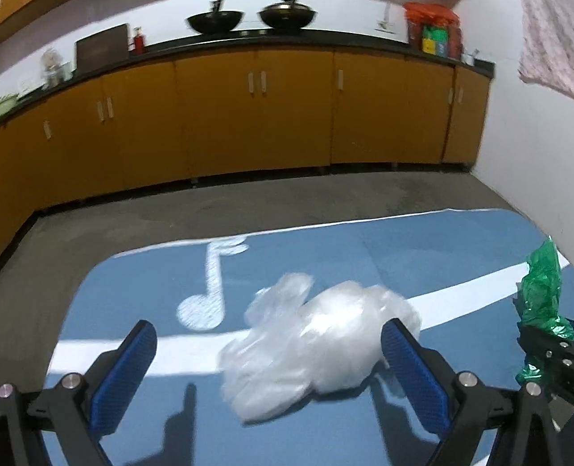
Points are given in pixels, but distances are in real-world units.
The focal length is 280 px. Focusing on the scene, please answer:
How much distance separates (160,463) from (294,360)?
0.094 metres

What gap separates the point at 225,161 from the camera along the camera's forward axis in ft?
4.363

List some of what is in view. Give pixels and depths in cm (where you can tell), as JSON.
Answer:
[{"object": "pale patterned cloth", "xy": [570, 31]}, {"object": "small red bottle", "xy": [139, 40], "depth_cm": 118.4}, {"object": "white music note", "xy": [207, 300], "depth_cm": 18.7}, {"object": "black countertop", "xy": [315, 38], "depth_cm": 103.2}, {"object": "grey concrete floor", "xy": [191, 210], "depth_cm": 122.5}, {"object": "blue mat", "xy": [146, 406], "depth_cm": 11.8}]

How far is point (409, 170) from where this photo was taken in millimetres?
1598

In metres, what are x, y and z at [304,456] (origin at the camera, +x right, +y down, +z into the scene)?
(0.011, 0.110, 0.102)

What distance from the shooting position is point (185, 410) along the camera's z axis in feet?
0.393

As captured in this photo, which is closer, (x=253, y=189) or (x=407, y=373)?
(x=407, y=373)

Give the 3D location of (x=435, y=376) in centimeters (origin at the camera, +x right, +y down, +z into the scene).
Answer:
(4.7, 4.3, 6.7)

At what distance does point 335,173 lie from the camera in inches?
59.97

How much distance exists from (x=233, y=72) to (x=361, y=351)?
126.9 cm

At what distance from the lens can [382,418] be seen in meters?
0.116

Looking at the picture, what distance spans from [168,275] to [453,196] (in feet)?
5.169

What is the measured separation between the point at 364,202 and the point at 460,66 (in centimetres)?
108.6

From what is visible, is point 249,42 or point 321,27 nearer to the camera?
point 249,42

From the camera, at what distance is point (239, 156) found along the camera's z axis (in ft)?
4.356

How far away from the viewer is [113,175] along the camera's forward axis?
1222 mm

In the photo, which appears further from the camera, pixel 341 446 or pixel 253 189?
pixel 253 189

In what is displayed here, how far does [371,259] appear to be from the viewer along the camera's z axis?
0.720 feet
